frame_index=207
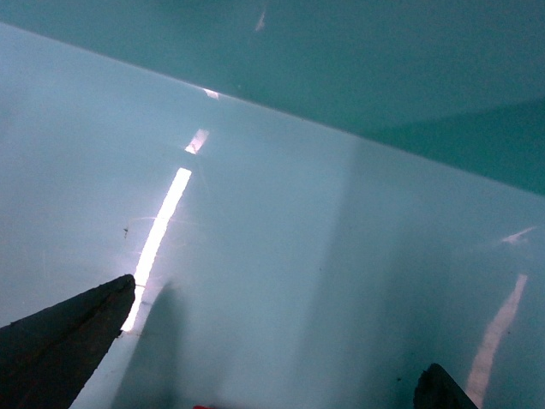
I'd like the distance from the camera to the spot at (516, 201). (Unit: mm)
111 millimetres, roughly.

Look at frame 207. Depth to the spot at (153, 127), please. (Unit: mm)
It's roughly 114 millimetres from the lens.

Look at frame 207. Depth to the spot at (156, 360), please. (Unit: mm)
Maybe 101 millimetres.

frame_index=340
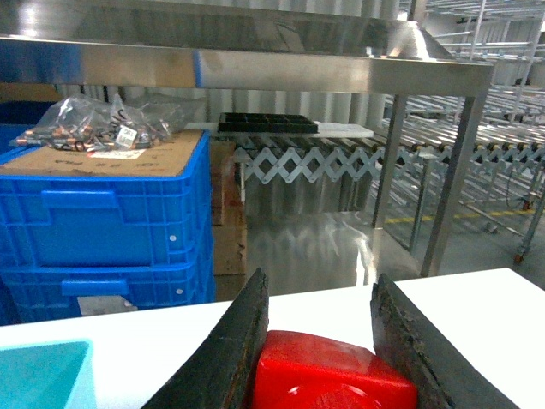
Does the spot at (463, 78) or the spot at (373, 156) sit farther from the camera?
I think the spot at (373, 156).

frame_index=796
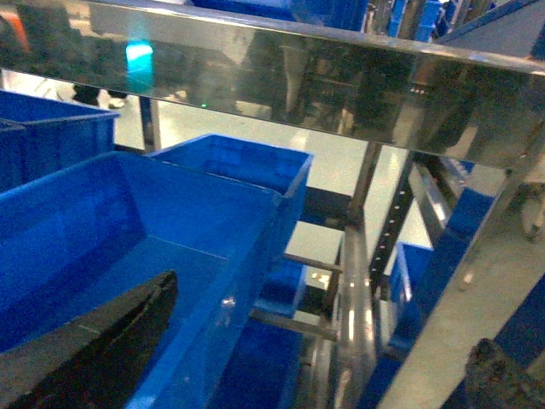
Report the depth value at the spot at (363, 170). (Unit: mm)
Maybe 916 millimetres.

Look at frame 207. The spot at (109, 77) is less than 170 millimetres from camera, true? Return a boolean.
True

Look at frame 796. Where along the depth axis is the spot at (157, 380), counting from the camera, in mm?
Around 248 millimetres.

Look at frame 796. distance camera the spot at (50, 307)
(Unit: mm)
Estimated at 511 millimetres.

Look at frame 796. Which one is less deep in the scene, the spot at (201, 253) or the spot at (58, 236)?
The spot at (58, 236) is nearer.

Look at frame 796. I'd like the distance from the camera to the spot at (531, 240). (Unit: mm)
The depth is 147 millimetres.

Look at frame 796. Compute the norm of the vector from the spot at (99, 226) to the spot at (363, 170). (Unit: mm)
approx 640 millimetres

